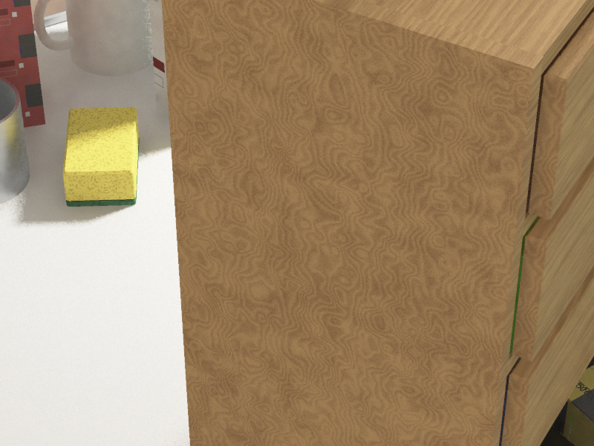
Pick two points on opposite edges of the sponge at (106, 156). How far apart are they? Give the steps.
Physical size ≈ 6.6 cm
Edge pixels: (64, 156), (138, 156)
Size in the image = 138 - 64 = 74 px
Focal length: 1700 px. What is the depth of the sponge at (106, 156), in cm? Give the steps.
Distance from the camera = focal length × physical size / size in the image = 1700 × 6.6 / 74 = 151.6 cm
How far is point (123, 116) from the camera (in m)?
1.567
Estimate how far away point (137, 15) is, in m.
1.647
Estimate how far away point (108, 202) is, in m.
1.529
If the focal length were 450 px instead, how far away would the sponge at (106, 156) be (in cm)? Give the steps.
Distance from the camera = focal length × physical size / size in the image = 450 × 6.6 / 74 = 40.1 cm
